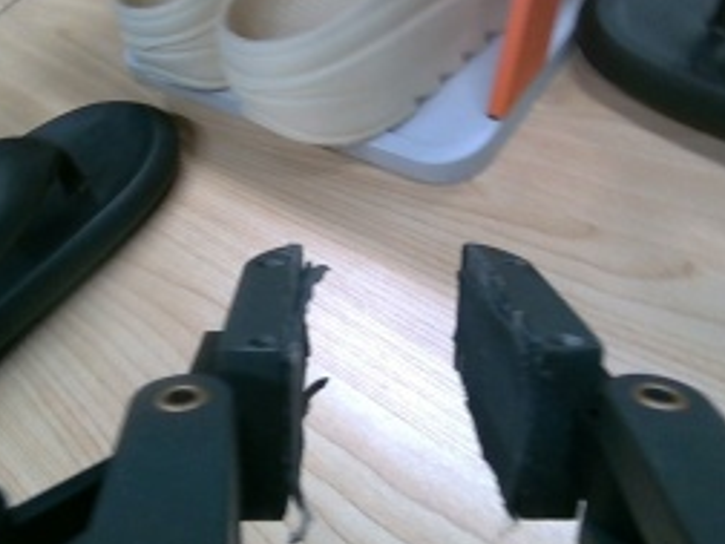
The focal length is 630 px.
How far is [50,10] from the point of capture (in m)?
0.45

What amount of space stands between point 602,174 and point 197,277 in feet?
0.55

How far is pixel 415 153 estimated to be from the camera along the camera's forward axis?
0.25 meters

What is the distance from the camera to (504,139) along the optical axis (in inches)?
10.11

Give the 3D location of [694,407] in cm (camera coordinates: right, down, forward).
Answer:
(3.8, 1.5, 7.3)

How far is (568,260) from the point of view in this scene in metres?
0.22

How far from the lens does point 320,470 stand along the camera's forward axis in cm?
20.2

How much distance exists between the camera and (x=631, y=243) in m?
0.22

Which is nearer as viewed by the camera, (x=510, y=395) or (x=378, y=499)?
(x=510, y=395)

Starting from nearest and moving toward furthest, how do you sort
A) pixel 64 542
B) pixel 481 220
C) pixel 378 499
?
1. pixel 64 542
2. pixel 378 499
3. pixel 481 220

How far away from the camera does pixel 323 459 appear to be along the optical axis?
205mm

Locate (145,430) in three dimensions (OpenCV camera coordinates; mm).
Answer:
(-23, 17, 65)

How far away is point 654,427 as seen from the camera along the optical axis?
69 millimetres

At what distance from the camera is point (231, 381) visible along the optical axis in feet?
0.25

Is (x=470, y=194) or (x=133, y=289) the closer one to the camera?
(x=470, y=194)

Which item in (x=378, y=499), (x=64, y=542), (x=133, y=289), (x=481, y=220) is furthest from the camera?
(x=133, y=289)

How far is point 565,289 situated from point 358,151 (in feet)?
0.35

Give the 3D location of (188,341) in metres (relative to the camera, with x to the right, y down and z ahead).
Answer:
(-0.069, 0.027, 0.245)

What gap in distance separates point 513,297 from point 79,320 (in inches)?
9.06

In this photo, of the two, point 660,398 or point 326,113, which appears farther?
point 326,113

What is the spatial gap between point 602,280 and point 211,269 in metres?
0.15

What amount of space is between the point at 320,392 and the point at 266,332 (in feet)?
0.47
